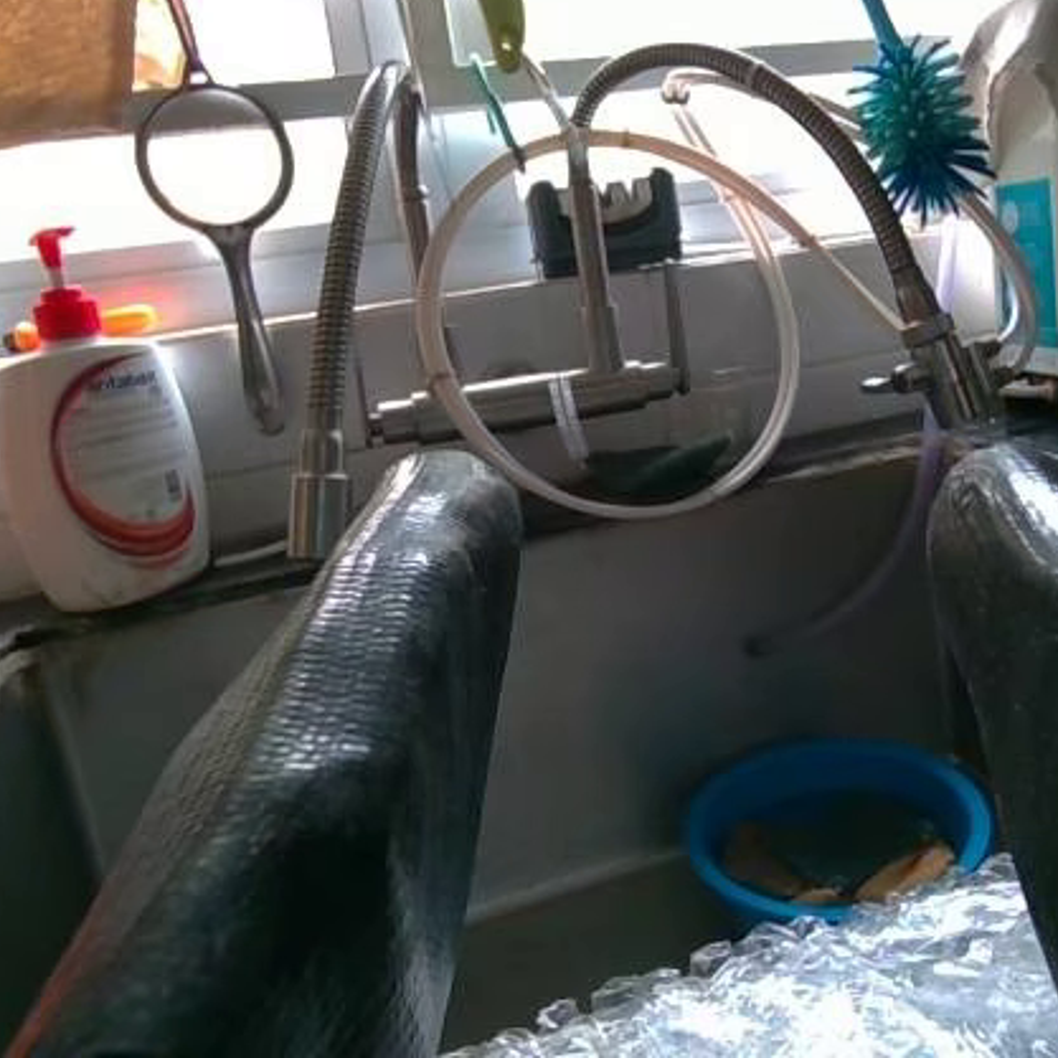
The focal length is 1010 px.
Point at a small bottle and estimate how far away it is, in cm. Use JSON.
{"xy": [95, 430], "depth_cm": 49.9}
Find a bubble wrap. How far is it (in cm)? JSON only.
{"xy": [929, 975], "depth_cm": 13.7}
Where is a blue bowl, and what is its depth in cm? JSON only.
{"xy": [777, 777], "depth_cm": 61.1}
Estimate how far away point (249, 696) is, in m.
0.06
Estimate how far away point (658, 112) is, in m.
0.62
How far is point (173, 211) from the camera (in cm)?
55.2
